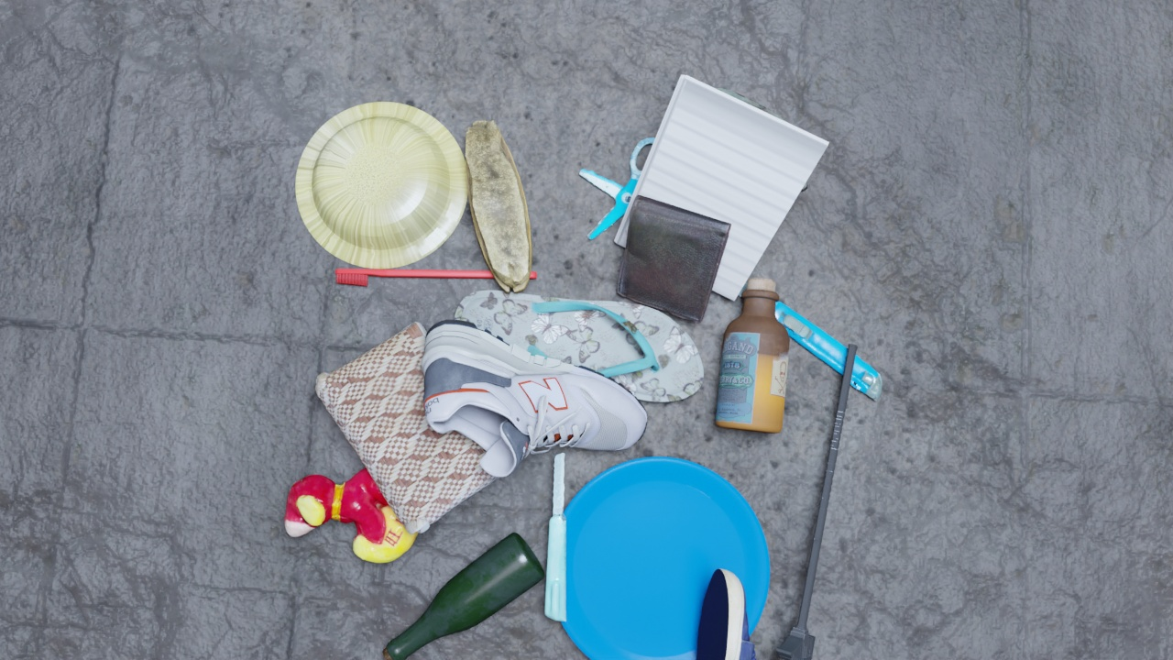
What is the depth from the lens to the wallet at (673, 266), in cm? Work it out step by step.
Edges: (684, 209), (653, 308)
True span across the line of sight: about 10.5 cm
Apparent span = sqrt((684 - 653)^2 + (308 - 209)^2) = 104 px
Focal length: about 840 px
Distance from the camera = focal length * true span / apparent span = 840 * 10.5 / 104 = 84.8 cm
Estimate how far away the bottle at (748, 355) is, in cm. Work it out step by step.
Edges: (763, 278), (748, 430)
True span across the line of sight: about 15.8 cm
Apparent span = sqrt((763 - 748)^2 + (430 - 278)^2) = 153 px
Distance from the camera = focal length * true span / apparent span = 840 * 15.8 / 153 = 86.7 cm
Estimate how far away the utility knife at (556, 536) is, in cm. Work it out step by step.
Edges: (555, 455), (555, 621)
True span across the line of sight: about 16.5 cm
Apparent span = 621 - 455 = 166 px
Distance from the camera = focal length * true span / apparent span = 840 * 16.5 / 166 = 83.5 cm
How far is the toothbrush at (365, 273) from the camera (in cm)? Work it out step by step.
Edges: (335, 276), (494, 276)
True span across the line of sight: about 16.8 cm
Apparent span = 494 - 335 = 159 px
Distance from the camera = focal length * true span / apparent span = 840 * 16.8 / 159 = 88.8 cm
